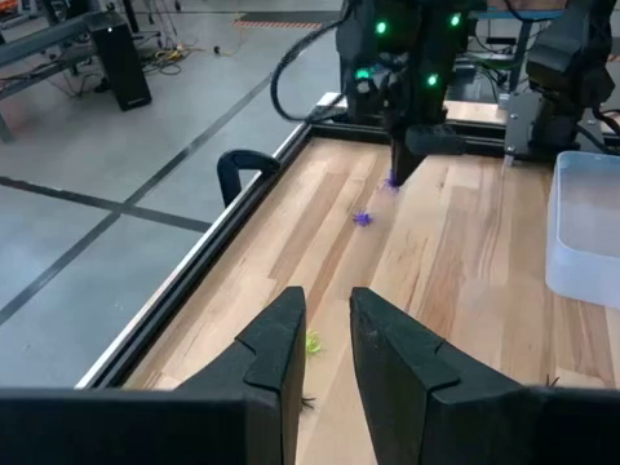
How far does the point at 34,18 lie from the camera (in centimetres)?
380.3

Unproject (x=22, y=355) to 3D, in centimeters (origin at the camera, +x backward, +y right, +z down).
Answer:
(-151.8, -108.6, 46.6)

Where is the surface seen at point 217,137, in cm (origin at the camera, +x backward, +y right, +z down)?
(-275.0, -61.3, -62.7)

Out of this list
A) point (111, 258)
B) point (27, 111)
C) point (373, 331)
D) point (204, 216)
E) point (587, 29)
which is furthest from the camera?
point (27, 111)

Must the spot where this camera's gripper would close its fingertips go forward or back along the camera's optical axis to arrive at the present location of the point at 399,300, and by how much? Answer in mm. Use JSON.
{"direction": "forward", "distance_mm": 335}

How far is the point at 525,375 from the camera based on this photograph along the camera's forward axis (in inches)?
14.53

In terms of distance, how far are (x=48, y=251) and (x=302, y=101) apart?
1944mm

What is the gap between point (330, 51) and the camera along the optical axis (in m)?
3.86

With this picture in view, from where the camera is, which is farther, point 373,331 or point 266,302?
point 266,302

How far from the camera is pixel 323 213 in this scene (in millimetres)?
566

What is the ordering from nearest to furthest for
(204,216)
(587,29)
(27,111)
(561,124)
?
(587,29)
(561,124)
(204,216)
(27,111)

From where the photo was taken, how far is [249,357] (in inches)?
2.64

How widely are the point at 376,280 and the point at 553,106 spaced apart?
0.35 meters

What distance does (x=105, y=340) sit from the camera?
1.54 metres

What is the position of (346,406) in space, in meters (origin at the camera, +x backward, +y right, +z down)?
(-0.359, 0.031, 0.150)

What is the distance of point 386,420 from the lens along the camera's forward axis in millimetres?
78

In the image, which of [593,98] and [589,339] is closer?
[589,339]

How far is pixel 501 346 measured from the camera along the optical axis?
15.43 inches

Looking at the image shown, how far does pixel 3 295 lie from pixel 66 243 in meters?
0.36

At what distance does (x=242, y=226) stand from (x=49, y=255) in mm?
1834

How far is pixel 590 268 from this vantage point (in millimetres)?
392

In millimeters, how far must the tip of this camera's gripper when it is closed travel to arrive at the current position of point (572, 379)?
351

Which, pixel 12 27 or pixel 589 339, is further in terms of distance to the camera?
pixel 12 27

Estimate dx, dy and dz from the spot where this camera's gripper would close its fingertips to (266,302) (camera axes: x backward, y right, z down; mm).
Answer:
(-345, -53, 57)

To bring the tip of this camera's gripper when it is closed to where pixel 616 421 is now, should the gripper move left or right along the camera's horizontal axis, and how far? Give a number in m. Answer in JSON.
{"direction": "right", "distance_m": 0.021}

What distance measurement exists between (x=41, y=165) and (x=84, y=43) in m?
1.53

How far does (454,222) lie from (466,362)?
0.49 meters
